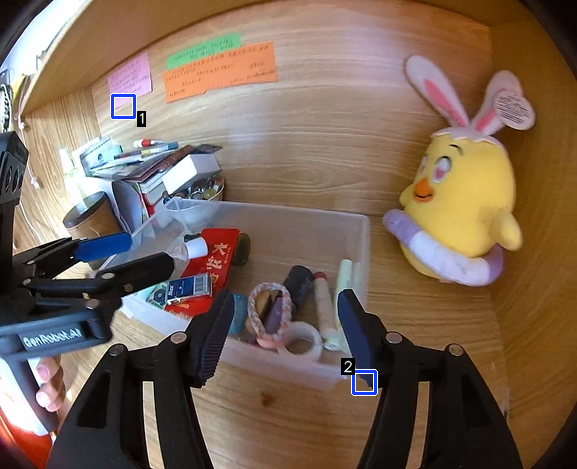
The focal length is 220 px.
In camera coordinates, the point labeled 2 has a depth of 155 mm.
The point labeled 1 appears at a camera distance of 315 mm.
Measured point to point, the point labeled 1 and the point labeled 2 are 599 mm apart.
